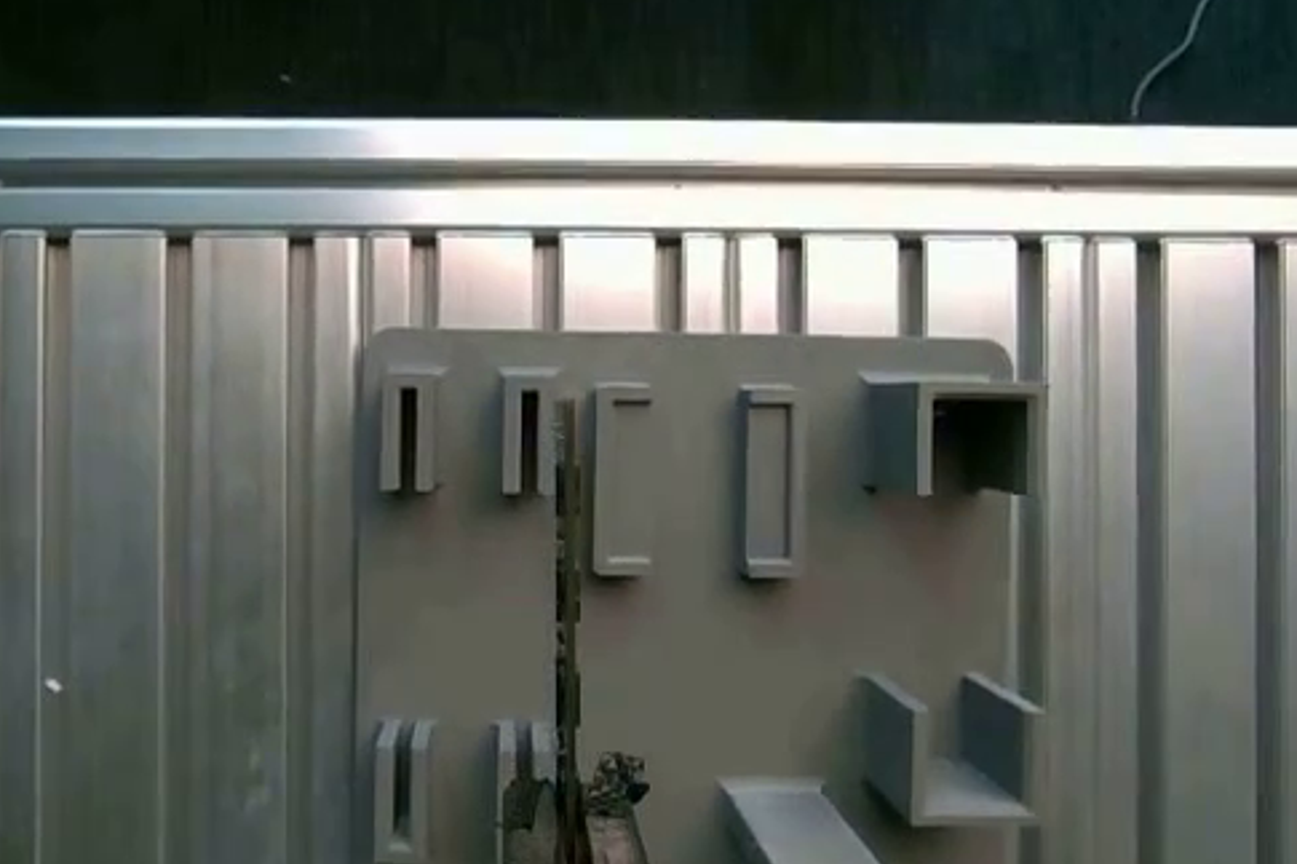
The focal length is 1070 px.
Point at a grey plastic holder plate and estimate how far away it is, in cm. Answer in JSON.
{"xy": [763, 587], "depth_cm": 33.2}
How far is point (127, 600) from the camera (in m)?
0.34
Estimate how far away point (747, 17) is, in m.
1.11
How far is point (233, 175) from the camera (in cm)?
34.1
